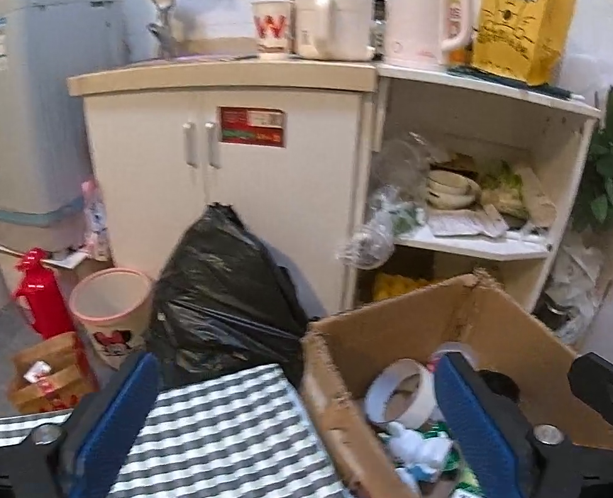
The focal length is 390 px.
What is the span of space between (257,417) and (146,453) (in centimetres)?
12.0

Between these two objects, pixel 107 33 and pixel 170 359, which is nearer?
pixel 170 359

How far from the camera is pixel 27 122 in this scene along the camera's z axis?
0.765 metres

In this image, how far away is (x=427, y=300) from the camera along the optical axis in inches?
15.58

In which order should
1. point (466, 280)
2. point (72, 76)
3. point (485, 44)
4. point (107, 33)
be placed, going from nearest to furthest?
1. point (466, 280)
2. point (485, 44)
3. point (72, 76)
4. point (107, 33)

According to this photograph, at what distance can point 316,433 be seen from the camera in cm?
34.6

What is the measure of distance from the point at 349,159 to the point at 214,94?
12.21 inches

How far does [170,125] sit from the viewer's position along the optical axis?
798mm

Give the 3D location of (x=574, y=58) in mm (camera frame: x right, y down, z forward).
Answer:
(691, -487, 727)

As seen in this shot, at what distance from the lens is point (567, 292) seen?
94.8 cm

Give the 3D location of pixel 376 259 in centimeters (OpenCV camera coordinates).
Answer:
(14.0, 2.1, 76.6)

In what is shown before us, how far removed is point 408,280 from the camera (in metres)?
1.149

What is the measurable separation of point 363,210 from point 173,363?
21.56 inches

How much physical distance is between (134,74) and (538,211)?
974 mm

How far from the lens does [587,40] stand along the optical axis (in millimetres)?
691

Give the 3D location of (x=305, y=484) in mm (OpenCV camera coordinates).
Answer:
(0, 206, 296)

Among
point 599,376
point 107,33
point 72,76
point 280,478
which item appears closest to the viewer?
point 599,376

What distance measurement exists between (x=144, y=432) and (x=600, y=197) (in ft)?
3.260

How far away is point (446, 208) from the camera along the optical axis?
3.037 feet

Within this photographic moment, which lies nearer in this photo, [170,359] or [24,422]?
[24,422]

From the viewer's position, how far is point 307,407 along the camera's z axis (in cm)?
37.0

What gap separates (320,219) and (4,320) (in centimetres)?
124.8
